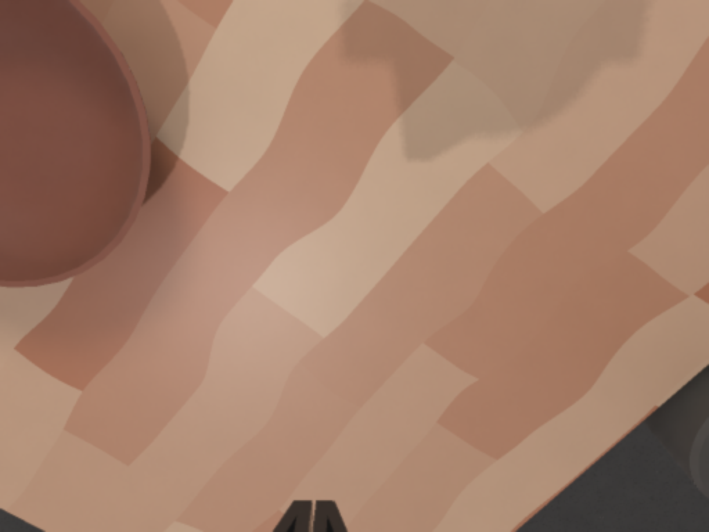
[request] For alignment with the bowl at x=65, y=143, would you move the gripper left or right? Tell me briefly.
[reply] Left.
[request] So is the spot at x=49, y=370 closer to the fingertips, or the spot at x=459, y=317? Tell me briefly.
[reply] The spot at x=459, y=317.
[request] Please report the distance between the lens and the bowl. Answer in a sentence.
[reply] The camera is 24.5 cm from the bowl.
